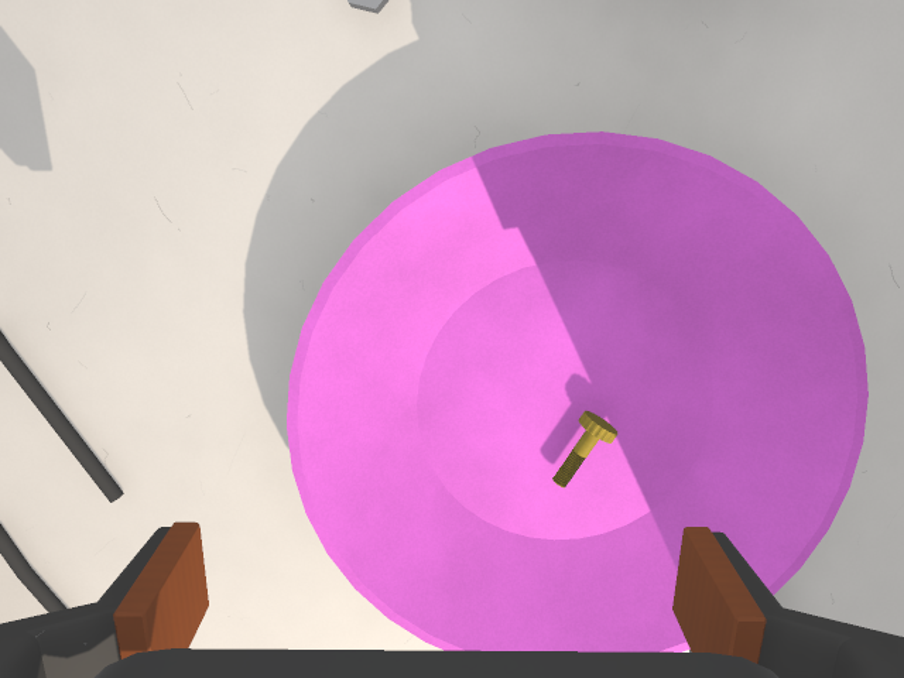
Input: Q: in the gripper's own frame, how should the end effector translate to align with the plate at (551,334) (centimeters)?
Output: right: 3.3, then up: 2.9
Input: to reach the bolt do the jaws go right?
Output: yes
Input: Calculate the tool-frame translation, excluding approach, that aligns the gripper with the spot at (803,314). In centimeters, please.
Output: right: 10.0, then up: 3.9
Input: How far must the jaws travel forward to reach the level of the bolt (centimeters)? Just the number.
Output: 6.2
